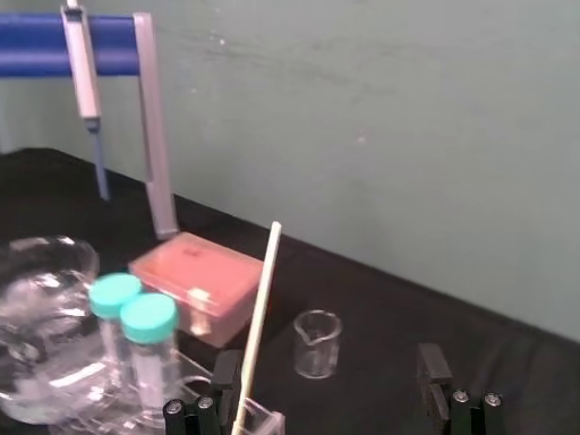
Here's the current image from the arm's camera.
Estimate depth: pixel (378, 108). Use mm. Digits only.
762
Calculate the distance from pixel (246, 168) to pixel (126, 397). Use mm. Digits only.
698
please estimate depth for pixel (443, 139)
Use mm. Digits only.
723
pixel (404, 74) further from lens than pixel (246, 168)
No
What distance is pixel (437, 5) from the camera at? Use mm. Digits only.
647
Judging from the image, how far is pixel (278, 255) from pixel (378, 108)? Use mm. Digits only.
345
Find the real distance, not the image one, between pixel (404, 74) and pixel (443, 139). Use mm. Digits only.
125
Taking pixel (126, 397) as the closer one, how much farther is pixel (278, 255)? Use mm. Digits only.
247
